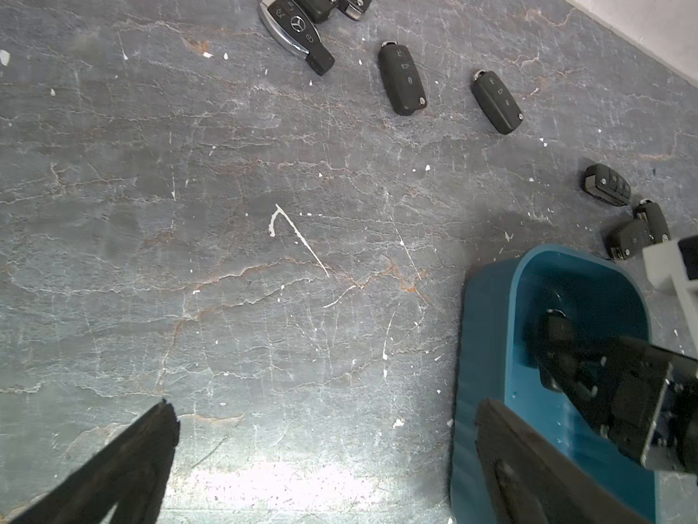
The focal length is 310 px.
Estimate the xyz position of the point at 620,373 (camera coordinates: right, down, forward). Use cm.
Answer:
(18.0, 6.9, 22.6)

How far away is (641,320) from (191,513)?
0.40 meters

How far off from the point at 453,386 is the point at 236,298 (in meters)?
0.20

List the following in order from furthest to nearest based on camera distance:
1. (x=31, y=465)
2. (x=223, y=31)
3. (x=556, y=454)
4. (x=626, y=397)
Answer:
1. (x=223, y=31)
2. (x=626, y=397)
3. (x=31, y=465)
4. (x=556, y=454)

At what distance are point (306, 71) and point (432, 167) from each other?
0.479ft

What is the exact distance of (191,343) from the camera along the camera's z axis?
215mm

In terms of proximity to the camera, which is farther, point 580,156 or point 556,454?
point 580,156

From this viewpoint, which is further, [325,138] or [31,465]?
[325,138]

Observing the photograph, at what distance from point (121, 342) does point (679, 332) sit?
0.62 meters

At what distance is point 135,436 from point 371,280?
0.21 meters

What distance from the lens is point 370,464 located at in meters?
0.26

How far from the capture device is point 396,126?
30.0 centimetres

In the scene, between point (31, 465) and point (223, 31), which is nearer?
point (31, 465)

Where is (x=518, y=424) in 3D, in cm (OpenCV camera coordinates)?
(4.3, 3.8, 8.5)

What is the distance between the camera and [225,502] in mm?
213

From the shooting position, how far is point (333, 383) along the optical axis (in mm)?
251

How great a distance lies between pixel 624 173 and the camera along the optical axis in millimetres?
428

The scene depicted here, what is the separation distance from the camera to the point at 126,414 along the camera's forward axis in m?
0.20

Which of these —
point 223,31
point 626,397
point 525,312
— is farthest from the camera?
point 525,312

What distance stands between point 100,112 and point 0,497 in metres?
0.23

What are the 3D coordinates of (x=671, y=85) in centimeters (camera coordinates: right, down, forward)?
(49.0, -25.4, 50.3)

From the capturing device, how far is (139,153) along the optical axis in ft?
0.70

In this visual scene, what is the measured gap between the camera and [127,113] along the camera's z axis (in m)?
0.21
